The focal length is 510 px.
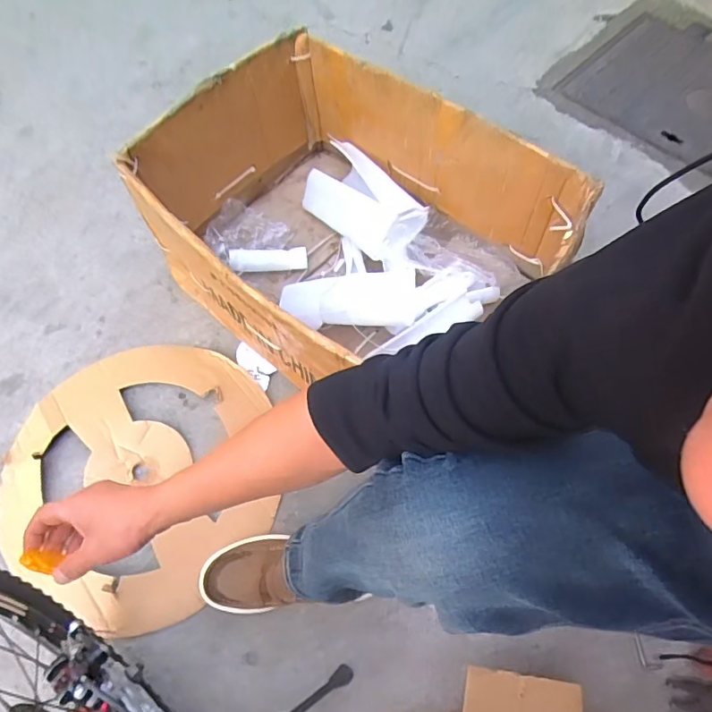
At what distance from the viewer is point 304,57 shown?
3.107 ft

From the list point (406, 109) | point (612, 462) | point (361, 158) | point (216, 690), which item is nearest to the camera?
point (612, 462)

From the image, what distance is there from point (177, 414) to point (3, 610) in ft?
1.293

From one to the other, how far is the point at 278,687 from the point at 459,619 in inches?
20.88

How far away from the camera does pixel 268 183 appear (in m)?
1.120

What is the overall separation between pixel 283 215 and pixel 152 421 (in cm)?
51.4

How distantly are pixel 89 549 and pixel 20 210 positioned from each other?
948 millimetres

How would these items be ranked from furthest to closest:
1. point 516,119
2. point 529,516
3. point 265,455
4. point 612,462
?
point 516,119 → point 265,455 → point 612,462 → point 529,516

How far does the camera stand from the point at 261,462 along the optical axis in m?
0.459

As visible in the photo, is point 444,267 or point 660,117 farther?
point 660,117

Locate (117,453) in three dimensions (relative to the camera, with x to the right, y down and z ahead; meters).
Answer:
(-0.413, 0.170, 0.881)

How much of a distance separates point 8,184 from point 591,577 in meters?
1.366

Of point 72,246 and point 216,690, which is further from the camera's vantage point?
point 72,246

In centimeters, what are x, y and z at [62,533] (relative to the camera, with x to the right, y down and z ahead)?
(-31.5, 19.1, 54.6)

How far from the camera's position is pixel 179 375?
0.940m

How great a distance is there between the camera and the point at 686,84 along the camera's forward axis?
111.9 cm

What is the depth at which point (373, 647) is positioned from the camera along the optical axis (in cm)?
75.9

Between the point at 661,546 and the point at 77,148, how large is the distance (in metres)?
1.341

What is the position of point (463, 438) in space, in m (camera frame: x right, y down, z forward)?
(0.075, 0.058, 0.354)

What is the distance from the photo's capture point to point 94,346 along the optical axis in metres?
0.998

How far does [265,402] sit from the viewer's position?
3.035 ft

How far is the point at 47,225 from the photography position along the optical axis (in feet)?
3.637

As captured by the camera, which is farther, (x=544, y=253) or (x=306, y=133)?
(x=306, y=133)
